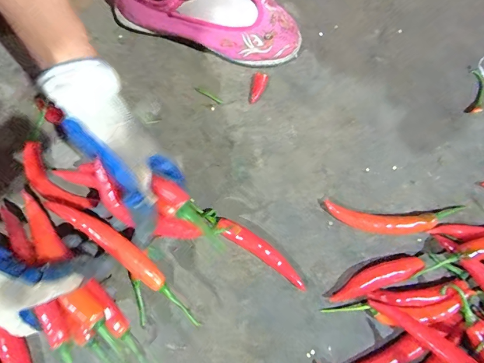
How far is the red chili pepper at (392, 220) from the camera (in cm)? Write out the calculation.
Opposite edges: (320, 202), (462, 209)
Actual size ≈ 15.6 cm
Apparent size = √((462 − 320)² + (209 − 202)²) = 142 px
Focal length ≈ 340 px
Depth = focal length × actual size ÷ apparent size = 340 × 15.6 ÷ 142 = 37.4 cm
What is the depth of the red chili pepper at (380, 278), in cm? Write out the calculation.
Opposite edges: (324, 295), (423, 256)
Actual size ≈ 11.2 cm
Apparent size = √((423 − 324)² + (295 − 256)²) = 106 px
Depth = focal length × actual size ÷ apparent size = 340 × 11.2 ÷ 106 = 35.9 cm
